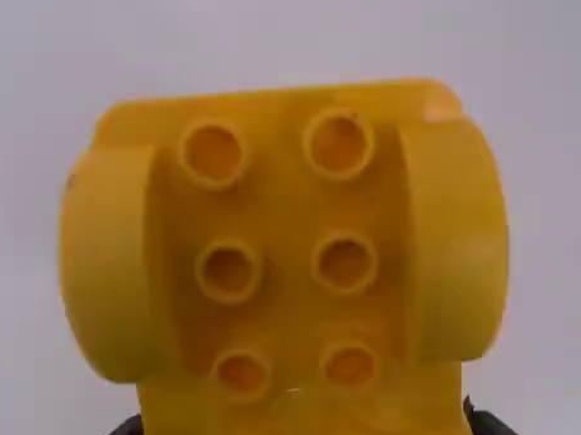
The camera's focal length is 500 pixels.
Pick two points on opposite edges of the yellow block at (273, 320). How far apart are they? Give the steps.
True span ≈ 5.6 cm
Endpoints: (69, 320), (500, 320)
Apparent span = 500 − 69 = 431 px
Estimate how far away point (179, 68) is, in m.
0.162
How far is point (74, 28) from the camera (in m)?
0.160
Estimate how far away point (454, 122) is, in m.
0.065
